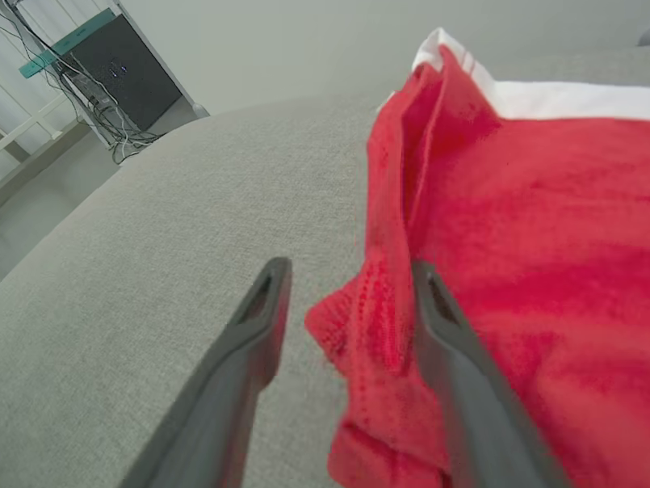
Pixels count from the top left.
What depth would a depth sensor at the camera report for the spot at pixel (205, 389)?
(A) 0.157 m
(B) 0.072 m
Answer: (B)
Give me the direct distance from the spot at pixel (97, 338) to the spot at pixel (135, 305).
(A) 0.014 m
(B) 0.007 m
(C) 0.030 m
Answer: (C)
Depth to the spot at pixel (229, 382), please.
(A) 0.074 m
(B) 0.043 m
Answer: (A)
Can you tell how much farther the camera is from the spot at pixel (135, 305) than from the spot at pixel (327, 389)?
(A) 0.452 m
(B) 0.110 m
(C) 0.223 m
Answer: (B)
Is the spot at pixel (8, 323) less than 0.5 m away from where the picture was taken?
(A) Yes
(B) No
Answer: (A)
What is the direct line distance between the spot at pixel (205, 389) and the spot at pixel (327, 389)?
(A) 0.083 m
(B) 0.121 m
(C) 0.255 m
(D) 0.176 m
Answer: (A)
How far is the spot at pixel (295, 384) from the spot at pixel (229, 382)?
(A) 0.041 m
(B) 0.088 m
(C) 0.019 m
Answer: (B)
